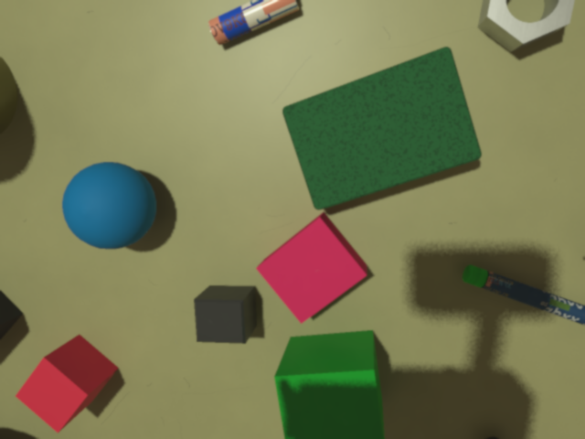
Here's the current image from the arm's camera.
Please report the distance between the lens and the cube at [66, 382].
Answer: 28.1 centimetres
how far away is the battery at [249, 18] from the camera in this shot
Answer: 25.2 centimetres
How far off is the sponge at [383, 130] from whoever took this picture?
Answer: 23.9 centimetres
